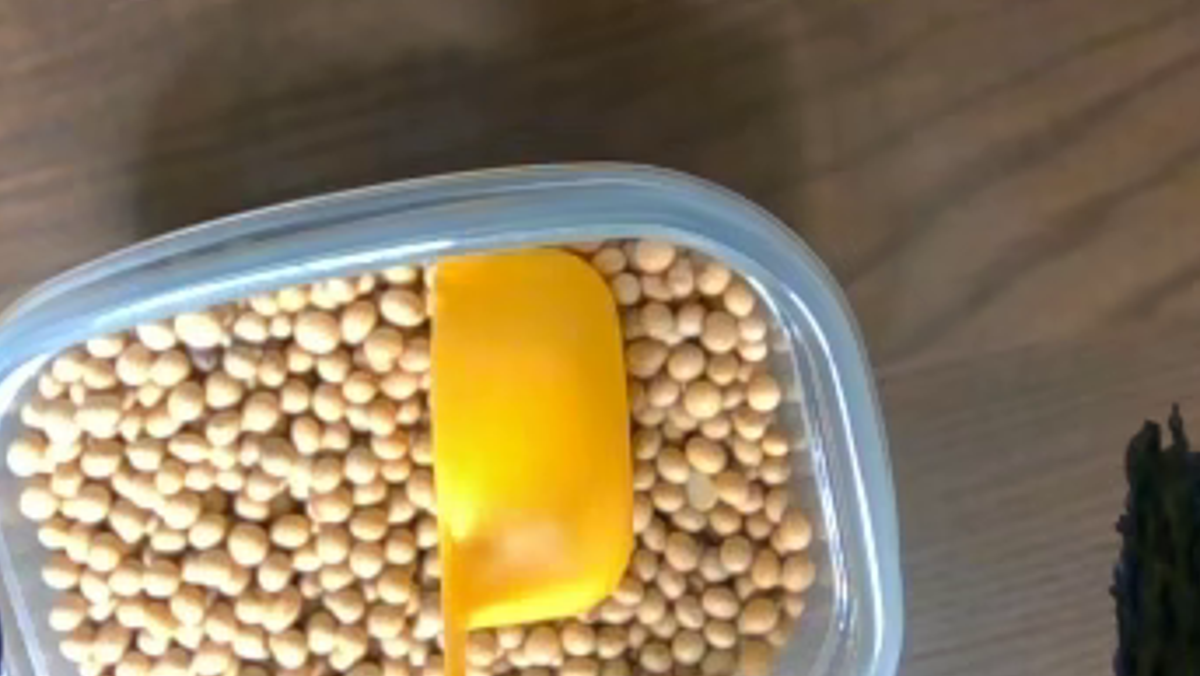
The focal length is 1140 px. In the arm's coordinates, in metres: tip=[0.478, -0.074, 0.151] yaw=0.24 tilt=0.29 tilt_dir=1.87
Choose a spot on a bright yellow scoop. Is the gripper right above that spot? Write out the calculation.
Bright yellow scoop: pixel (526, 345)
Where the gripper would land: (523, 308)
Gap right in the picture ≈ 0.001 m
Gap up in the picture ≈ -0.006 m
Picture right, in the arm's axes = (cos(yaw), sin(yaw)) = (cos(0.24), sin(0.24)) = (0.971, 0.238)
Picture up, in the arm's axes = (-sin(yaw), cos(yaw)) = (-0.238, 0.971)
Move = gap right × picture right + gap up × picture up = 0.001 × (0.971, 0.238) + (-0.006) × (-0.238, 0.971) = (0.002, -0.006) m
Goal = tip + move = (0.478, -0.074) + (0.002, -0.006) = (0.480, -0.080) m
Distance to move = √(0.002² + (-0.006)²) = 0.006 m
Lined up (within 0.02 m)? 0.006 < 0.02, so yes
